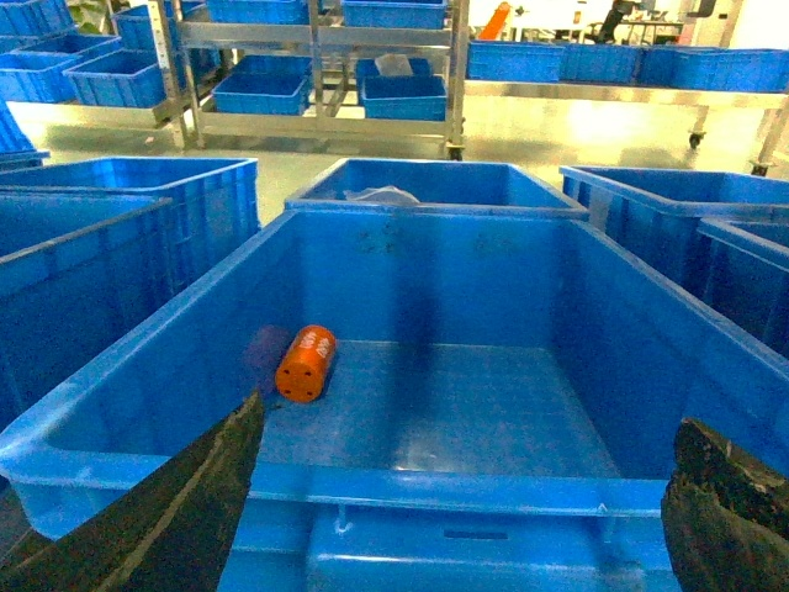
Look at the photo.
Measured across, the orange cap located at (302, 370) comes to 1.6 in.
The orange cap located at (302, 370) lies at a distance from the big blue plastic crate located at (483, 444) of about 6.9 in.
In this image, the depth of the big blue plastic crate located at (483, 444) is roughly 16.9 in.
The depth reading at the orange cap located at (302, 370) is 17.9 in.
